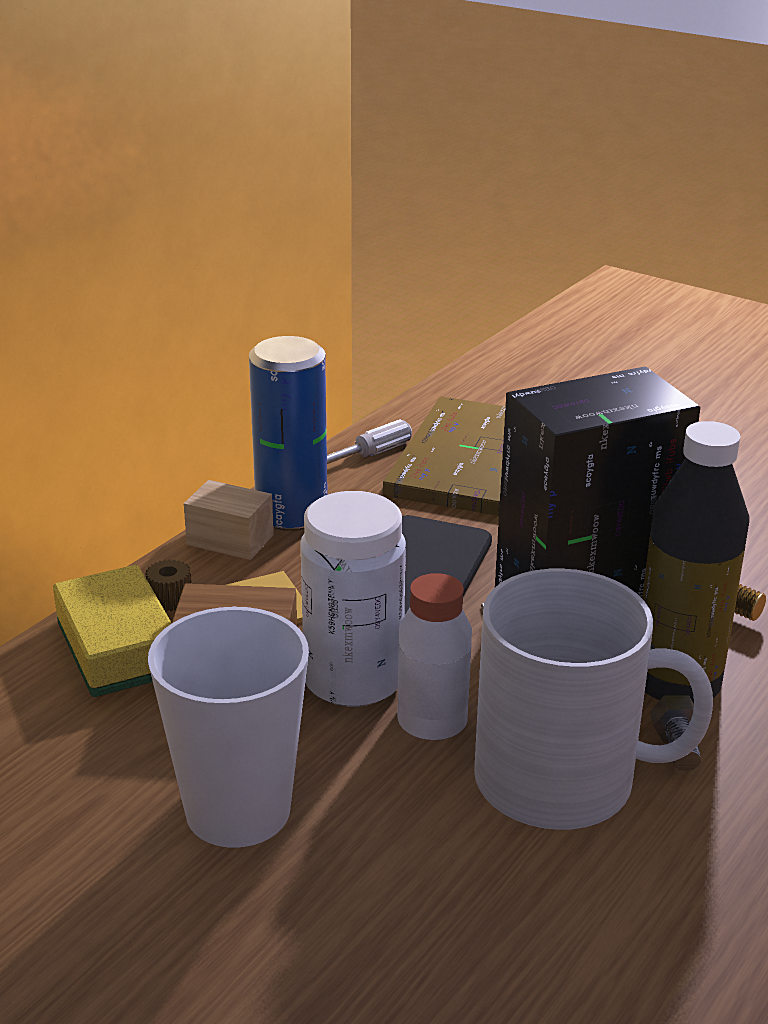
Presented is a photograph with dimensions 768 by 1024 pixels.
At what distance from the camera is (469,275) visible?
3165 millimetres

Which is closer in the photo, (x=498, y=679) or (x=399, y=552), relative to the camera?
(x=498, y=679)

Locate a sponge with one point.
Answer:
(110,627)

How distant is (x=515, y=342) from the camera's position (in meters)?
1.310

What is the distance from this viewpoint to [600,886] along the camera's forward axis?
72.5 centimetres

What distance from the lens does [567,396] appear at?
826mm

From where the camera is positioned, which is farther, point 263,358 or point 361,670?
point 263,358

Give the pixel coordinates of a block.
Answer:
[229,519]

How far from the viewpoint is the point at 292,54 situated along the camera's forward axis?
149.0 cm

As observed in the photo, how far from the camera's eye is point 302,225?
1.596m

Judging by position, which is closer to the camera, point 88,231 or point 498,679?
point 498,679

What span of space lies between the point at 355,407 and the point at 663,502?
71.28 inches

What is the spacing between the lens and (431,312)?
2.982m

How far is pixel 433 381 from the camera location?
123.7 cm

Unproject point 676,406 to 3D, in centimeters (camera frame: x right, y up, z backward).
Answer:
(17.0, 6.1, -81.6)

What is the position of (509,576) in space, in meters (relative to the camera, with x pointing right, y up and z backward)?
(0.079, -0.040, -0.879)

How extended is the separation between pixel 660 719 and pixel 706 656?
52 mm

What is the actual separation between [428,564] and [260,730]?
295 mm

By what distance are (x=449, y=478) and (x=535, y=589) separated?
11.55 inches
